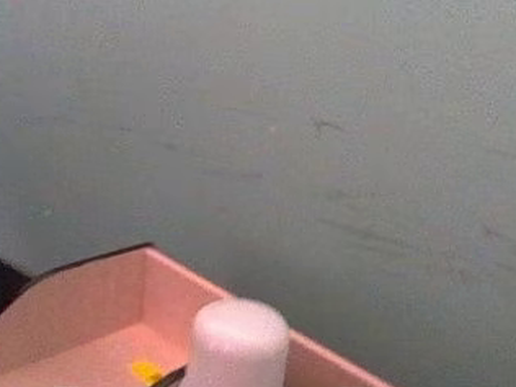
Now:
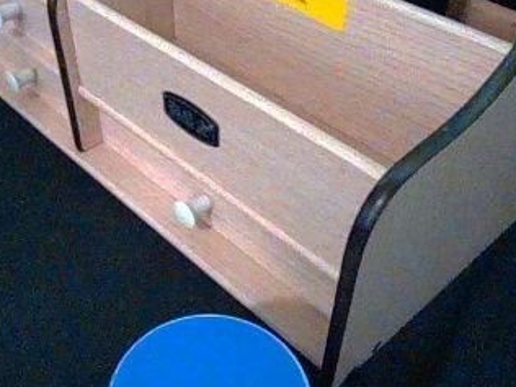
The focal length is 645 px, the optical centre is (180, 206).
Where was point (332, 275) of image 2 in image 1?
out of view
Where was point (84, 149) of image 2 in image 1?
out of view
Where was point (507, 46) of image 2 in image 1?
out of view
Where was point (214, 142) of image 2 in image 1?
out of view
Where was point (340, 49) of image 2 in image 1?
out of view
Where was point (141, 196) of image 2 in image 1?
out of view
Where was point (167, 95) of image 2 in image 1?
out of view
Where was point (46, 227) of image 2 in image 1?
out of view
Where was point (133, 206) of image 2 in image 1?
out of view
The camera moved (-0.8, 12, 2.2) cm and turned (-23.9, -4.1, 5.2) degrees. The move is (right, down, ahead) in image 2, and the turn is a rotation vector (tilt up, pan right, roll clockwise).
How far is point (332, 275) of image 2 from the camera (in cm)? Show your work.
Same point in image 1: out of view, so can't triangulate
Estimated depth ≈ 20.9 cm
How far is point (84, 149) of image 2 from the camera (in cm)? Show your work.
Same point in image 1: out of view, so can't triangulate
Estimated depth ≈ 31.6 cm
